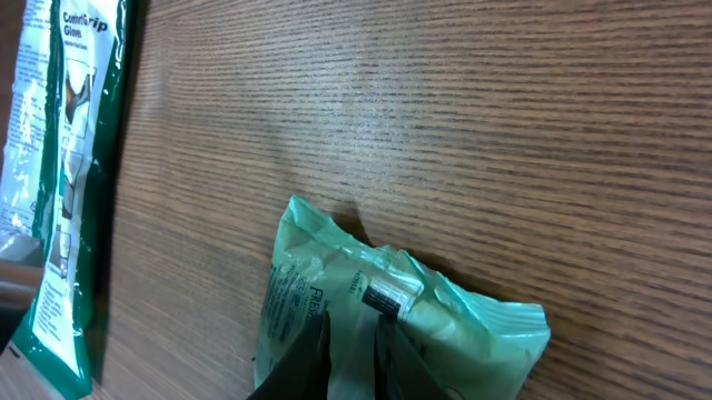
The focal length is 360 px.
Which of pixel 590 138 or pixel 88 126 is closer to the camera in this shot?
pixel 590 138

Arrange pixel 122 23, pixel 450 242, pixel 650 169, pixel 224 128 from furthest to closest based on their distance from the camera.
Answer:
pixel 122 23
pixel 224 128
pixel 450 242
pixel 650 169

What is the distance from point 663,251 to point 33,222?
330 millimetres

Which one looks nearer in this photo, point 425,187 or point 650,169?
point 650,169

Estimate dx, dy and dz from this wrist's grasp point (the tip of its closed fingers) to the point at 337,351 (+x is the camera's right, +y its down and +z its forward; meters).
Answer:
(-0.004, 0.007, 0.004)

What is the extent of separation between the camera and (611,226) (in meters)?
0.084

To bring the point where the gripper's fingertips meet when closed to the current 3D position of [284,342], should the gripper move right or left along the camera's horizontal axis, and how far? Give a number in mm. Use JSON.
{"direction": "left", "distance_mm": 20}

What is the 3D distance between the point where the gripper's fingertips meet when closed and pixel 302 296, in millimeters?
19

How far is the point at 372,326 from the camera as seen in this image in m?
0.095

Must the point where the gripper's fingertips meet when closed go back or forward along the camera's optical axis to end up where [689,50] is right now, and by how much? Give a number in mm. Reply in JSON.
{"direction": "back", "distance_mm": 19}

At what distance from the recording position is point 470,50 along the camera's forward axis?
3.94 inches

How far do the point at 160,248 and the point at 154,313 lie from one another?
0.037 meters

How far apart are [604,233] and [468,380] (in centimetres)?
4.9

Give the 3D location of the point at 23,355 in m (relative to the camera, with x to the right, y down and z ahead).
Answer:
(-0.227, 0.108, 0.248)

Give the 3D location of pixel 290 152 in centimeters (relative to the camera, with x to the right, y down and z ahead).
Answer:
(-2.3, -1.7, 13.6)

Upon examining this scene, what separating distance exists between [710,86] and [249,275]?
150mm

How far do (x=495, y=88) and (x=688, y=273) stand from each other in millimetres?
60

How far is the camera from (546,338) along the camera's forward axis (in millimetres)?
86

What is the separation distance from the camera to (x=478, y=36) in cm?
9.9

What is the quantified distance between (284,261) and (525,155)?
2.92 inches

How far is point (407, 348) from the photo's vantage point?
0.236 ft

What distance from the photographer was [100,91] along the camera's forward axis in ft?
0.622

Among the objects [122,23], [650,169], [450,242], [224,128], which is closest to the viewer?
[650,169]

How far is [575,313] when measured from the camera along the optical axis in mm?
89

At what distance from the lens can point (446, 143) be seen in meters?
0.104

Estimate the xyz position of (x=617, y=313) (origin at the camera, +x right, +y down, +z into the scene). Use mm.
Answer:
(63, 27, 84)
